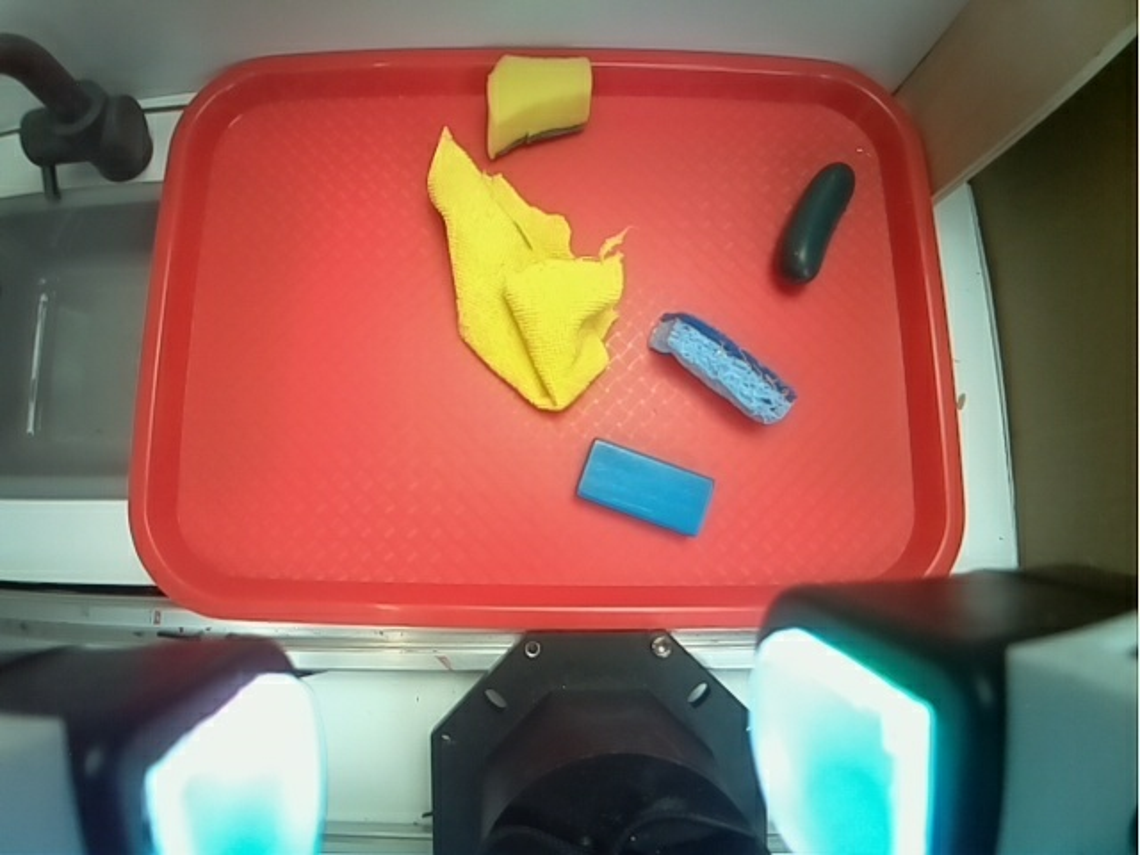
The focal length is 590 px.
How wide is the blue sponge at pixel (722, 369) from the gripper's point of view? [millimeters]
~23 mm.
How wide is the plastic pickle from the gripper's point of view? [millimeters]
~25 mm.
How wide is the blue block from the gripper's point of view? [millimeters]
~29 mm.
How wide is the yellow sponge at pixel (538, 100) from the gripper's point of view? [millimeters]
~54 mm.
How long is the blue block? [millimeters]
~60 mm.
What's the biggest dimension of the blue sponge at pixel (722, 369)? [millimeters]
~73 mm.
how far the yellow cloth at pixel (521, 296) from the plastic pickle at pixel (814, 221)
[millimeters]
~157 mm.
